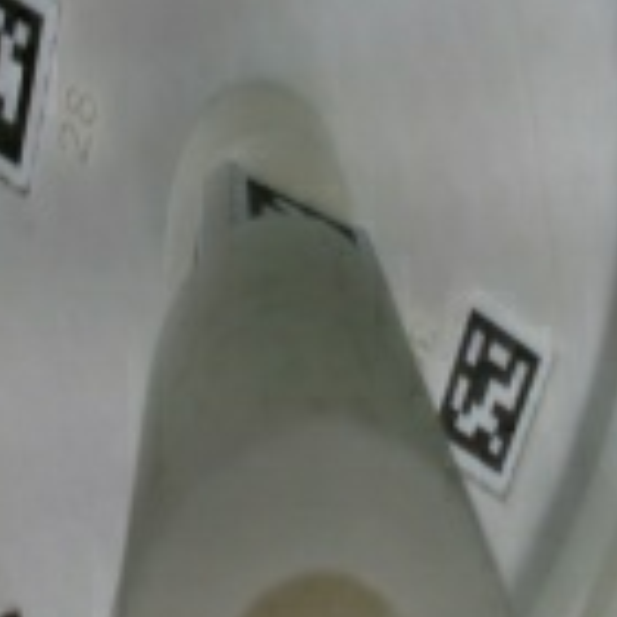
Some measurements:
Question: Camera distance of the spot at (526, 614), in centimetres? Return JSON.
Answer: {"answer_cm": 18.7}

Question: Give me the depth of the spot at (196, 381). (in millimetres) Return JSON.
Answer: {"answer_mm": 77}

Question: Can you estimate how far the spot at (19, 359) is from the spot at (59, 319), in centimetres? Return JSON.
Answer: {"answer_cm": 1.1}

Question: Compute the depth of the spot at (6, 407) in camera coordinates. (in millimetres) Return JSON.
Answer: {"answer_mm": 160}

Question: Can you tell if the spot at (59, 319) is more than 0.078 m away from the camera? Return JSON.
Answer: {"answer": true}

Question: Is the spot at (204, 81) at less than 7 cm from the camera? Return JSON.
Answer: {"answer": false}

